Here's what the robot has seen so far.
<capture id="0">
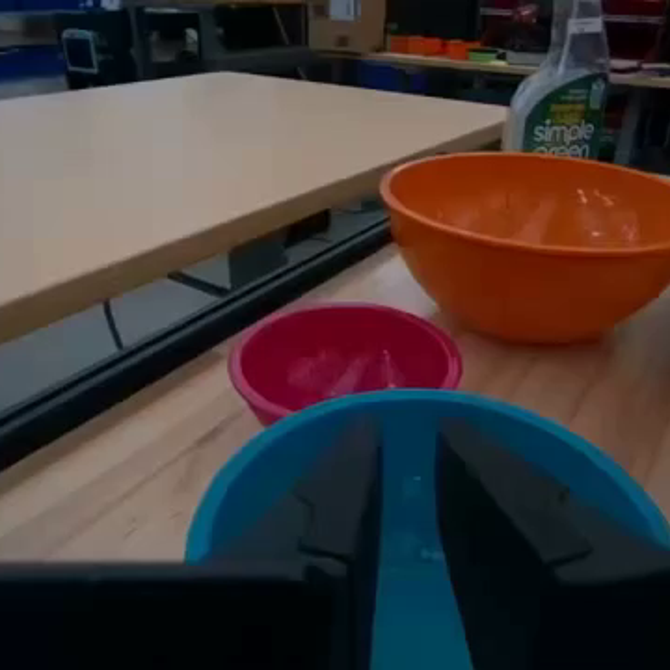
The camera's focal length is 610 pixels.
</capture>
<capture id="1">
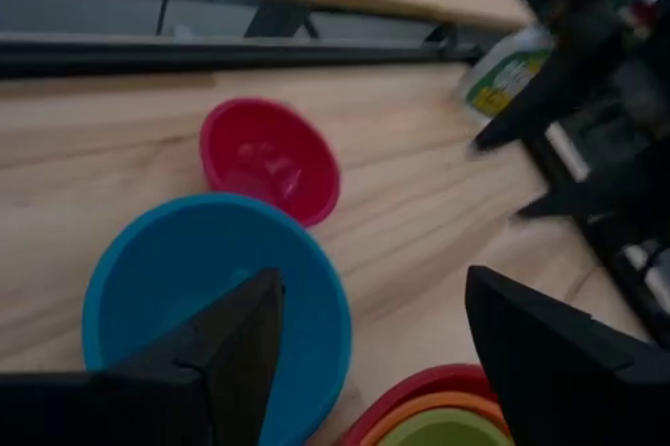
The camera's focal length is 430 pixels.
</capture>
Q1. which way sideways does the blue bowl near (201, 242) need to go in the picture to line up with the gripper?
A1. Right.

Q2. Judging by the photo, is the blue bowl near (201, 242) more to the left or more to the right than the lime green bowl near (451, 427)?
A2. Left.

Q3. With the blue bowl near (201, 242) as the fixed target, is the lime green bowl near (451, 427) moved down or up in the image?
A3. Up.

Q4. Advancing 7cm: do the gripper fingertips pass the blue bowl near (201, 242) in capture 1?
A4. Nope.

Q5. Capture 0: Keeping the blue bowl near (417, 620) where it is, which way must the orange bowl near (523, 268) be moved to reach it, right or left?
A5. Left.

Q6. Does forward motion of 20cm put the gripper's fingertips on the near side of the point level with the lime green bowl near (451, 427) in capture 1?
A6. Nope.

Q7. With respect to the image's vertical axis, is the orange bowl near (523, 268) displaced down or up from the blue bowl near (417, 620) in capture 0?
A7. Up.

